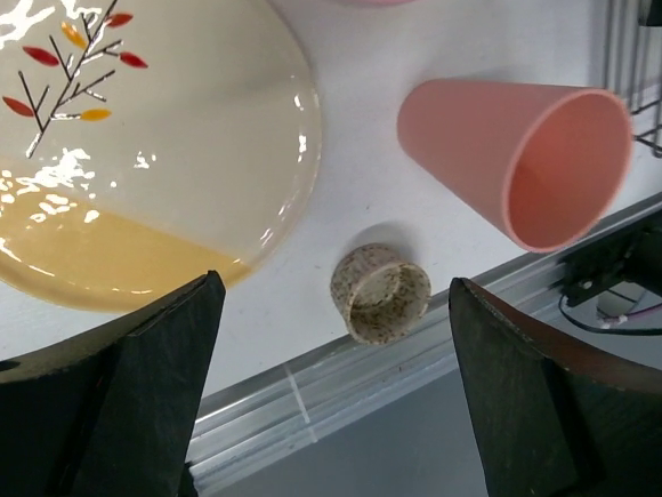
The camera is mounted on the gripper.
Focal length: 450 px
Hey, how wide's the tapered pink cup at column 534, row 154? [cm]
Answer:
8.0 centimetres, roughly.
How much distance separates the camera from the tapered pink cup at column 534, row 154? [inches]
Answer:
Depth: 11.3 inches.
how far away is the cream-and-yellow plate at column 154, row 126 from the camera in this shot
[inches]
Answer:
Looks like 9.7 inches.
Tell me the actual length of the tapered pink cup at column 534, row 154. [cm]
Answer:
around 12.5 centimetres
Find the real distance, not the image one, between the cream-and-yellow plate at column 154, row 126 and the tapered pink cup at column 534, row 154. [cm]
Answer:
23.1 centimetres
